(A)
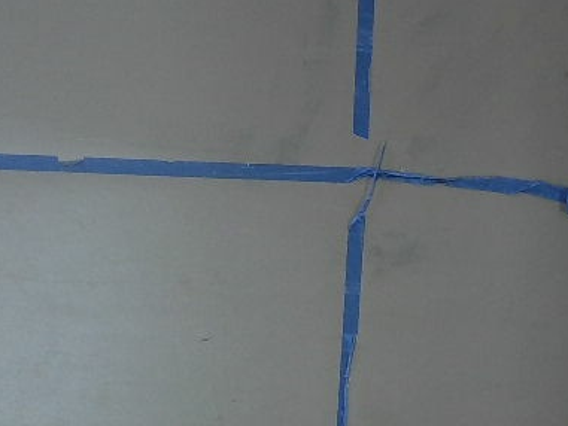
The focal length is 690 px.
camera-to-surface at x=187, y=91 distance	435 millimeters
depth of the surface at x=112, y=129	438 millimeters
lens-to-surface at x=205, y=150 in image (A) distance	438 millimeters
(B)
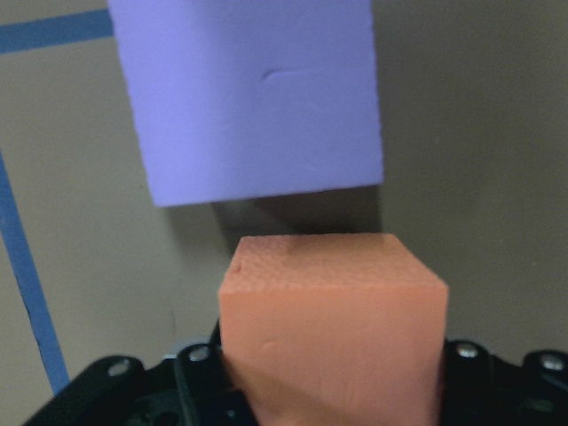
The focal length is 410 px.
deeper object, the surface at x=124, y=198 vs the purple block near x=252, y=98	the surface at x=124, y=198
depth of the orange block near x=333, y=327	108 millimeters
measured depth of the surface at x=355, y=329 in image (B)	109 millimeters
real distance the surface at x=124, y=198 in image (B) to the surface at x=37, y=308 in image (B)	62 millimeters
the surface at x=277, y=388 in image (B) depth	112 millimeters
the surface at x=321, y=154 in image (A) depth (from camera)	436 millimeters
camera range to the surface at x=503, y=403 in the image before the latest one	444 millimeters
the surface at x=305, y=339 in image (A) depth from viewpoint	445 millimeters
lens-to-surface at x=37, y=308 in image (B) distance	171 millimeters
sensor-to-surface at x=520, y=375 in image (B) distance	104 millimeters
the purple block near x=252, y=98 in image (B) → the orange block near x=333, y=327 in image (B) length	62 millimeters
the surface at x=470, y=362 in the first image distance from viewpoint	443 millimeters
